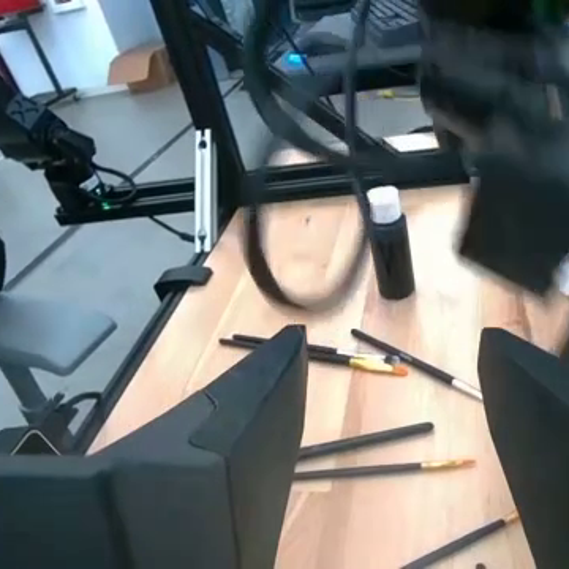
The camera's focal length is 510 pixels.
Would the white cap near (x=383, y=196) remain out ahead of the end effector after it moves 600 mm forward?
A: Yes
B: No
B
